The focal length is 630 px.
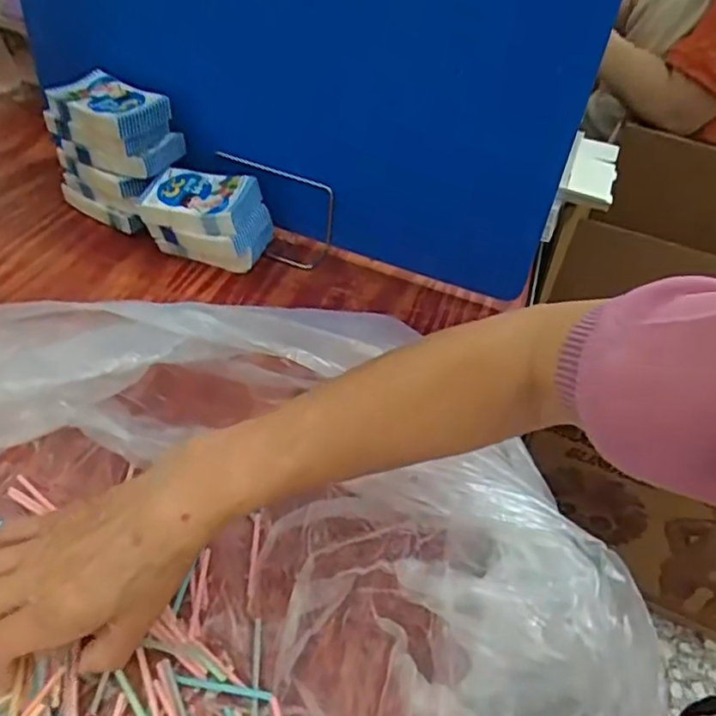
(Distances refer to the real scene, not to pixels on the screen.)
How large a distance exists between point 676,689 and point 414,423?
944mm

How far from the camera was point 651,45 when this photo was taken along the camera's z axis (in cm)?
98.0

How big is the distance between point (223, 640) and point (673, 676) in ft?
3.063

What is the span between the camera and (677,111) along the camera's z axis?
90.1 cm

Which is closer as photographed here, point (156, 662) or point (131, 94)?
point (156, 662)

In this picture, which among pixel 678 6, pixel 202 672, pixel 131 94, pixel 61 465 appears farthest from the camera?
pixel 678 6

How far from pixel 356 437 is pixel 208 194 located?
1.268 feet

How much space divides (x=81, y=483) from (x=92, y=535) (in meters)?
0.133

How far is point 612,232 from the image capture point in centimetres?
72.5

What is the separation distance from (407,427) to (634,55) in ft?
2.875

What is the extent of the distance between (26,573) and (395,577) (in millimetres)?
216

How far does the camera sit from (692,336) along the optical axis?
278 millimetres

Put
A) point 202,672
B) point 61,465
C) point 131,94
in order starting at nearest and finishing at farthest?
point 202,672 → point 61,465 → point 131,94

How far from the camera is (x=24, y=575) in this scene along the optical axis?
13.15 inches

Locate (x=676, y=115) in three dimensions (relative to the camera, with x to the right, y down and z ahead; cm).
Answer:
(45.9, -34.9, 90.6)

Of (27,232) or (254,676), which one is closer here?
(254,676)

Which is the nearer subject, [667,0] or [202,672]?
[202,672]

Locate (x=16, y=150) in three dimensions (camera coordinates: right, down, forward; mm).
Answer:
(-444, -270, 818)

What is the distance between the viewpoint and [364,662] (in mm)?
373

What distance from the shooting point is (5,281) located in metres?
0.625

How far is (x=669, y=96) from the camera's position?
886 millimetres

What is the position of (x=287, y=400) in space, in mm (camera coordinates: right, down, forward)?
(-52, 31, 464)

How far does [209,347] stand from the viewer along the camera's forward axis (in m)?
0.410
